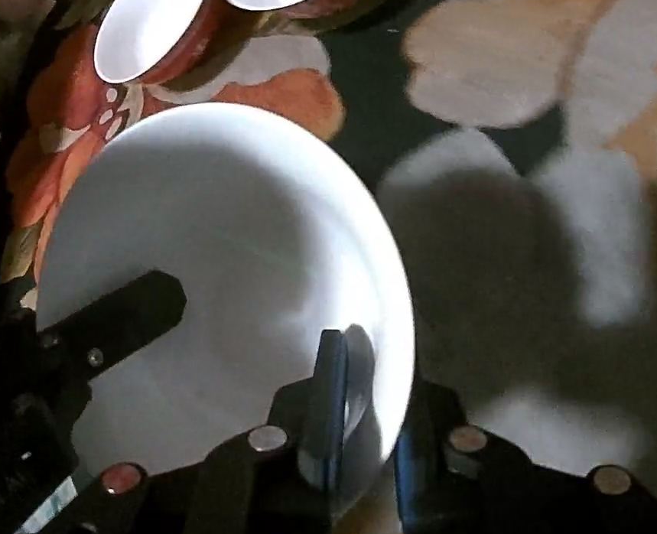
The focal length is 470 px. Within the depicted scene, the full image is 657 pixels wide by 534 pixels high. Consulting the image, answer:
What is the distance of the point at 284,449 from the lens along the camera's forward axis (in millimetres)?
78

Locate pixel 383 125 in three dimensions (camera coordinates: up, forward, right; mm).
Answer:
(74, 235, 28)

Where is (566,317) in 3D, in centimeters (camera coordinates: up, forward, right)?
(-2.3, 18.4, 10.2)

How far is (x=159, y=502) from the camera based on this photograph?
69mm

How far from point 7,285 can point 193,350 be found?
378 mm

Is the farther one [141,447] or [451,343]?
[451,343]

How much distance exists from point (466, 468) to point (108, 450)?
0.104 metres

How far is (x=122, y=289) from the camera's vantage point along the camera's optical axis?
0.426 ft

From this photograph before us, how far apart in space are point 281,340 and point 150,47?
28.3 cm

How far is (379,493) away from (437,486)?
0.524 ft

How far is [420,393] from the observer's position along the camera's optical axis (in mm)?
93

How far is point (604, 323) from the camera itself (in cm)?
17.6

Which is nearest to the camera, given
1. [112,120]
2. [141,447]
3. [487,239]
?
[141,447]

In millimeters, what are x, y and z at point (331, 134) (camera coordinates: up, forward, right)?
(72, 248, 1)

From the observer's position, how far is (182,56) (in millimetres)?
270

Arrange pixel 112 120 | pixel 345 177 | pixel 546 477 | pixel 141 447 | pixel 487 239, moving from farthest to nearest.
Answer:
1. pixel 112 120
2. pixel 487 239
3. pixel 141 447
4. pixel 345 177
5. pixel 546 477

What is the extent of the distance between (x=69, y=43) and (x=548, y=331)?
20.11 inches

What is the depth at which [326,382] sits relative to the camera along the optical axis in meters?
0.095

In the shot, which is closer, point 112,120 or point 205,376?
point 205,376

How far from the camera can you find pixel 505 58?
0.209m

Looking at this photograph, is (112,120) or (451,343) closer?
(451,343)

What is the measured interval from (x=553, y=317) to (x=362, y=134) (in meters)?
0.133

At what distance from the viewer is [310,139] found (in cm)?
9.3
